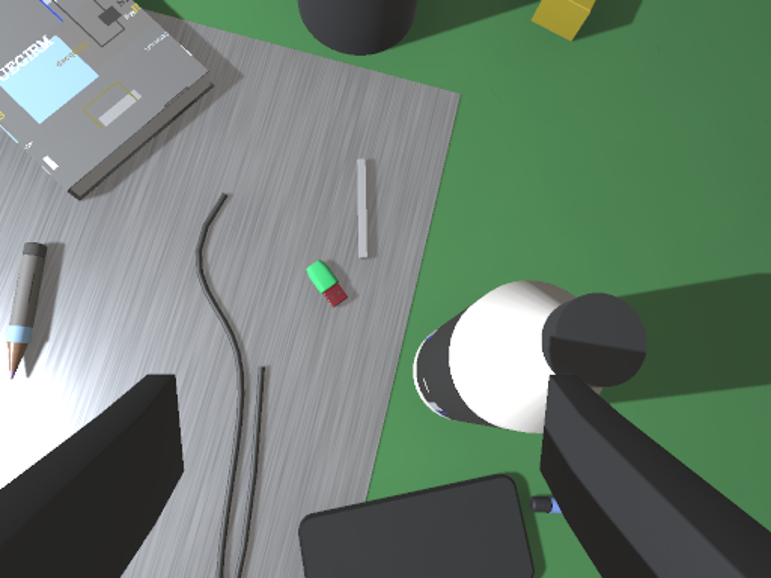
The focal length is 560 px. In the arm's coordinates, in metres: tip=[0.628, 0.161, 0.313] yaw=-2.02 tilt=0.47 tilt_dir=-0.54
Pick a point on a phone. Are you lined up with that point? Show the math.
Phone: at (422, 535)
Spot straight below the gripper: (345, 407)
Error right in the image ≈ 0.049 m
Error up in the image ≈ -0.077 m
Image right, in the arm's axes = (cos(yaw), sin(yaw)) = (cos(-2.02), sin(-2.02)) = (-0.434, -0.901)
Image up, in the arm's axes = (-sin(yaw), cos(yaw)) = (0.901, -0.434)
Move = error right × image right + error up × image up = 0.049 × (-0.434, -0.901) + (-0.077) × (0.901, -0.434) = (-0.091, -0.011) m
New position = tip + move = (0.628, 0.161) + (-0.091, -0.011) = (0.537, 0.150) m
Distance to move = √((-0.091)² + (-0.011)²) = 0.092 m
Lined up (within 0.02 m)? 0.092 ≥ 0.02, so no
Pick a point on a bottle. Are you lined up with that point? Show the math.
Bottle: at (518, 357)
Spot straight below the gripper: (345, 407)
Error right in the image ≈ 0.061 m
Error up in the image ≈ 0.021 m
Image right, in the arm's axes = (cos(yaw), sin(yaw)) = (cos(-2.02), sin(-2.02)) = (-0.434, -0.901)
Image up, in the arm's axes = (-sin(yaw), cos(yaw)) = (0.901, -0.434)
Move = error right × image right + error up × image up = 0.061 × (-0.434, -0.901) + 0.021 × (0.901, -0.434) = (-0.008, -0.064) m
New position = tip + move = (0.628, 0.161) + (-0.008, -0.064) = (0.620, 0.097) m
Distance to move = √((-0.008)² + (-0.064)²) = 0.064 m
Lined up (within 0.02 m)? 0.064 ≥ 0.02, so no
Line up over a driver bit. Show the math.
Driver bit: at (363, 208)
Spot straight below the gripper: (345, 407)
Error right in the image ≈ 0.010 m
Error up in the image ≈ 0.135 m
Image right, in the arm's axes = (cos(yaw), sin(yaw)) = (cos(-2.02), sin(-2.02)) = (-0.434, -0.901)
Image up, in the arm's axes = (-sin(yaw), cos(yaw)) = (0.901, -0.434)
Move = error right × image right + error up × image up = 0.010 × (-0.434, -0.901) + 0.135 × (0.901, -0.434) = (0.117, -0.068) m
New position = tip + move = (0.628, 0.161) + (0.117, -0.068) = (0.745, 0.093) m
Distance to move = √(0.117² + (-0.068)²) = 0.135 m
Lined up to begin with (within 0.02 m)? 0.135 ≥ 0.02, so no
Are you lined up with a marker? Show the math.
Marker: at (24, 303)
Spot straight below the gripper: (345, 407)
Error right in the image ≈ -0.201 m
Error up in the image ≈ 0.064 m
Image right, in the arm's axes = (cos(yaw), sin(yaw)) = (cos(-2.02), sin(-2.02)) = (-0.434, -0.901)
Image up, in the arm's axes = (-sin(yaw), cos(yaw)) = (0.901, -0.434)
Move = error right × image right + error up × image up = -0.201 × (-0.434, -0.901) + 0.064 × (0.901, -0.434) = (0.145, 0.153) m
New position = tip + move = (0.628, 0.161) + (0.145, 0.153) = (0.773, 0.314) m
Distance to move = √(0.145² + 0.153²) = 0.211 m
Lined up (within 0.02 m)? 0.211 ≥ 0.02, so no
